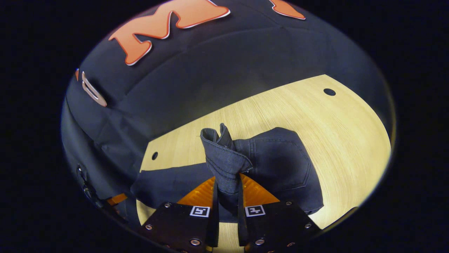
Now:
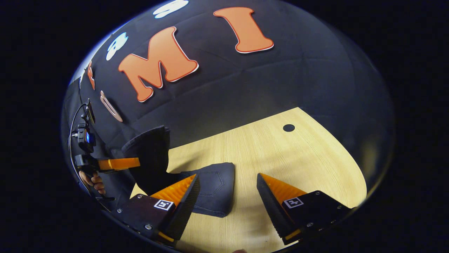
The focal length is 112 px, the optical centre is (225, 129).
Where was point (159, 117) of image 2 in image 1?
[158, 83]
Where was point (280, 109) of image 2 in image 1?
[309, 74]
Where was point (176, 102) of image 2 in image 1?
[189, 55]
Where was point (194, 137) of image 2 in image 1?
[210, 109]
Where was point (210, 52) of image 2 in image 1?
[244, 2]
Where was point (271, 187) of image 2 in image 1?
on the gripper
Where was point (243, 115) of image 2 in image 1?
[276, 76]
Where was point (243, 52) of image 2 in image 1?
[281, 13]
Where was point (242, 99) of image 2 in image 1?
[279, 57]
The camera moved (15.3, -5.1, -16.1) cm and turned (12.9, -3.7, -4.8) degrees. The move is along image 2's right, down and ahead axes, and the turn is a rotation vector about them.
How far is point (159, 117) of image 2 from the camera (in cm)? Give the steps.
Match in image 1: (158, 83)
Lens distortion: too large to triangulate
Depth ≈ 52.0 cm
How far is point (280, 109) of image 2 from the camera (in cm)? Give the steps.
Match in image 1: (309, 74)
Lens distortion: too large to triangulate
Depth ≈ 54.1 cm
